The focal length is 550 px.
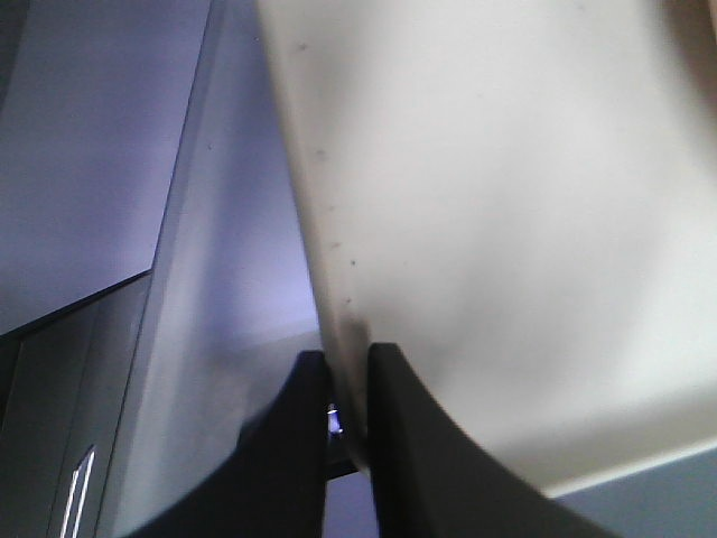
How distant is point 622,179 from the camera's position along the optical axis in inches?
5.86

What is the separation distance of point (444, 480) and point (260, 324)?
3.077 feet

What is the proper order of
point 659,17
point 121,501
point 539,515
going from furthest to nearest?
point 121,501, point 659,17, point 539,515

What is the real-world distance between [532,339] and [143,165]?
943 mm

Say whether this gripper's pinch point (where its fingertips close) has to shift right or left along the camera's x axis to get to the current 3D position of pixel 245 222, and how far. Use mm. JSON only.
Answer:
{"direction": "left", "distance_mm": 179}

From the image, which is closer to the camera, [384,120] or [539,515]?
[539,515]

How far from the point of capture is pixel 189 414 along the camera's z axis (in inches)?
38.84

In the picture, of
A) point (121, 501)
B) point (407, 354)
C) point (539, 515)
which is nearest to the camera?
point (539, 515)

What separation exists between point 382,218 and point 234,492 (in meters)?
0.082

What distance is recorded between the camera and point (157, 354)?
0.989m

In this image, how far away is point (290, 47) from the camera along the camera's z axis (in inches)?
5.51

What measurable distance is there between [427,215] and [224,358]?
0.905 m

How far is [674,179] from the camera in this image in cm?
15.2

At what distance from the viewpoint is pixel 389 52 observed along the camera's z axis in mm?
142

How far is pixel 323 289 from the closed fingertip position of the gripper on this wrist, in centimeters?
2.4

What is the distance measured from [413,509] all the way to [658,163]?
128 millimetres

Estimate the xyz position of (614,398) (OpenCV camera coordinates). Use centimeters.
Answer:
(6.9, 3.9, 14.3)

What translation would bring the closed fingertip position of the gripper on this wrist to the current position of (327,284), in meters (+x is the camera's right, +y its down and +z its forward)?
(-0.004, -0.021, 0.014)

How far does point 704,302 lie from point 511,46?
8.6cm

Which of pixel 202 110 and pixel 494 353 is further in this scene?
pixel 202 110

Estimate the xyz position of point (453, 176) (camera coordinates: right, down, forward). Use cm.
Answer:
(2.8, -1.7, 14.1)

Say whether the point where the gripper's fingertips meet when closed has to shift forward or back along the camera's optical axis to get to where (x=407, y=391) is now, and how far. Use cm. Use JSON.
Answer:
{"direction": "back", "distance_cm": 2.6}

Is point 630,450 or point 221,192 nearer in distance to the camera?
point 630,450

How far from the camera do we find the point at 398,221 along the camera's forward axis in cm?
13.8

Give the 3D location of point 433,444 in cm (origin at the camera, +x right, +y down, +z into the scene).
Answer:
(1.3, 2.8, 7.9)

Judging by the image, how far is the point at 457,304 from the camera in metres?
0.138

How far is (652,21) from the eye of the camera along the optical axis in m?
0.156
